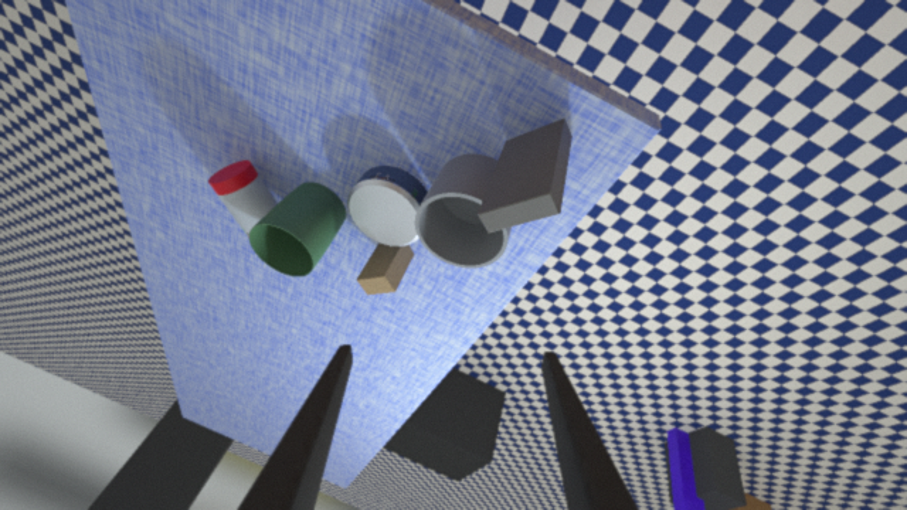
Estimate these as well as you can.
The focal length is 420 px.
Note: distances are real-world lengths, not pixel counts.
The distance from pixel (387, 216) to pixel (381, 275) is 6.6 cm.
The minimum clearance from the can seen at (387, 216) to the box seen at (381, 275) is 1.4 cm.
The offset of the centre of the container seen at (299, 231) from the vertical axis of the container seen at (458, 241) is 19.6 cm.
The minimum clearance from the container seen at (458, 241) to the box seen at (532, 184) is 1.2 cm.
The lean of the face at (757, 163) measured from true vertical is 90 deg.
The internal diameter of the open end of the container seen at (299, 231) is 7.1 cm.
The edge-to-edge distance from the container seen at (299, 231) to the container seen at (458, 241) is 11.7 cm.
